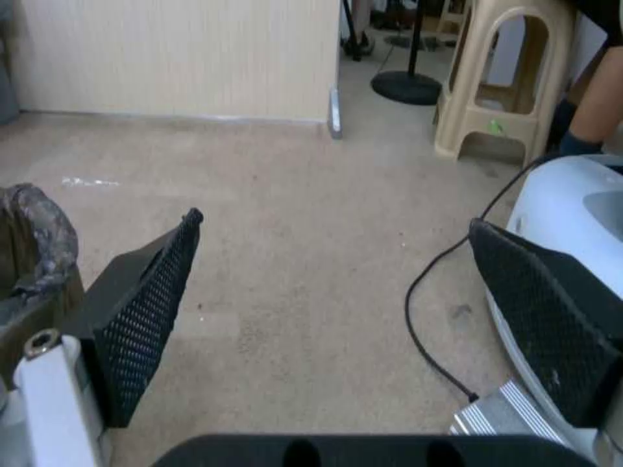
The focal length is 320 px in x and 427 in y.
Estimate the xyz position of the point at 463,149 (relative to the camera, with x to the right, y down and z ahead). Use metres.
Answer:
(0.596, -0.257, 1.263)

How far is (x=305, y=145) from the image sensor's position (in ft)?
3.887

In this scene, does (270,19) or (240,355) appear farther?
(270,19)

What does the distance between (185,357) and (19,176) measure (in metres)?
0.781

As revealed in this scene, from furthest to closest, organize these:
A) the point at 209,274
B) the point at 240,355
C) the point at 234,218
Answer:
the point at 234,218 > the point at 209,274 > the point at 240,355

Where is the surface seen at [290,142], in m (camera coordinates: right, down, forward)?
(-0.087, -0.261, 1.193)

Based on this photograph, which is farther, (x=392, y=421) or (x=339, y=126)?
(x=339, y=126)

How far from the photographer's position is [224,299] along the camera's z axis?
63.6 centimetres

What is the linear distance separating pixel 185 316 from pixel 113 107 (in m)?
0.971

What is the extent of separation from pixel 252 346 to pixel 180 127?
2.926 ft

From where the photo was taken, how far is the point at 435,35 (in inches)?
126.30

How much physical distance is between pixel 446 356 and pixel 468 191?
58.5cm

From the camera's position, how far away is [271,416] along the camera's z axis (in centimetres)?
47.6

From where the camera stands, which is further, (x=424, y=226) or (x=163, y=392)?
(x=424, y=226)

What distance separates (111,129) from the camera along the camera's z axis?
3.803 feet

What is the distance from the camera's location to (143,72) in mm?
1197

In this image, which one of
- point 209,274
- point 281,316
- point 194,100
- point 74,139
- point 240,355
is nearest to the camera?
point 240,355

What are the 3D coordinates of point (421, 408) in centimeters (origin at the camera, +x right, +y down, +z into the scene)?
(17.0, 20.6, 49.9)

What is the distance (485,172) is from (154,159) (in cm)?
114.1

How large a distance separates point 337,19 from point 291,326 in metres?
0.960

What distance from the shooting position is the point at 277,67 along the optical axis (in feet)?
4.062

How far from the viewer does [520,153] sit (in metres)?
1.277

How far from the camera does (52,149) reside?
3.359 feet
